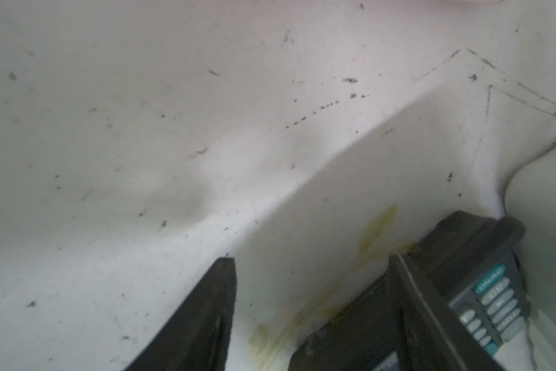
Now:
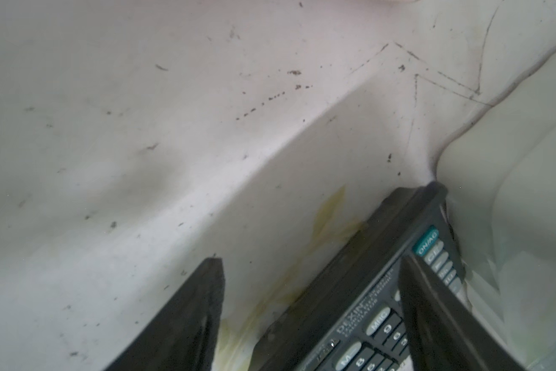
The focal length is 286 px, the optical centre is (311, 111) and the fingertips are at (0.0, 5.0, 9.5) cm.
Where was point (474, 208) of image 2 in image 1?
[553, 247]
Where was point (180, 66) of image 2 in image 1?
[232, 71]
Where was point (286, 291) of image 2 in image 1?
[327, 305]
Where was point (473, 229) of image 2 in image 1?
[545, 266]
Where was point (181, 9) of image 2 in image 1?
[235, 13]
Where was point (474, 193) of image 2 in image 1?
out of view
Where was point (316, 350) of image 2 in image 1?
out of view
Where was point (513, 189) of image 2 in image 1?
out of view
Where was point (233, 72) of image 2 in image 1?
[285, 79]
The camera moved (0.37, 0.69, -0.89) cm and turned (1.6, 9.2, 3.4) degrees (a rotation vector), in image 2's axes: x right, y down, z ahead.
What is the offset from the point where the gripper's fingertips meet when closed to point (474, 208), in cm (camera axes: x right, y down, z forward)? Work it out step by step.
Match in image 1: (553, 247)
Lens distortion: small
Corrected for the turn = (553, 247) rotated by (-1.6, -9.2, -3.4) degrees = (492, 229)
Disparity in y = 229 - 208 = 21 px
Pixels from centre = 229 - 111 = 118 px
Depth = (focal length * move down - pixels from centre * move ahead) / disparity = (286 * 0.69 - 118 * (-0.89)) / 21 = (197.34 - (-105.02)) / 21 = 302.36 / 21 = 14.4 cm
Right of the camera ~ 8.2 cm
Down from the camera ~ 4.6 cm
Offset = (right, down, depth) - fingertips = (8.2, 4.6, 14.4) - (0.0, 5.0, 9.5) = (8.2, -0.4, 4.9) cm
Is that point where the fingertips would close? no
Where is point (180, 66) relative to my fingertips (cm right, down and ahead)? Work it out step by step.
Match in image 1: (232, 71)
Lens distortion: small
Corrected for the turn = (232, 71) rotated by (-1.6, -9.2, -3.4) degrees = (178, 83)
Disparity in y = 83 - 66 = 17 px
Pixels from centre = 83 - 111 = -28 px
Depth = (focal length * move down - pixels from centre * move ahead) / disparity = (286 * 0.69 - (-28) * (-0.89)) / 17 = (197.34 - 24.92) / 17 = 172.42 / 17 = 10.1 cm
Right of the camera = (x - centre x) * depth / focal length = (180 - 311) * 10.1 / 286 = -4.6 cm
Down from the camera = (y - centre y) * depth / focal length = (66 - 111) * 10.1 / 286 = -1.6 cm
Offset = (right, down, depth) - fingertips = (-4.6, -1.6, 10.1) - (0.0, 5.0, 9.5) = (-4.6, -6.6, 0.6) cm
Is that point where the fingertips would close? no
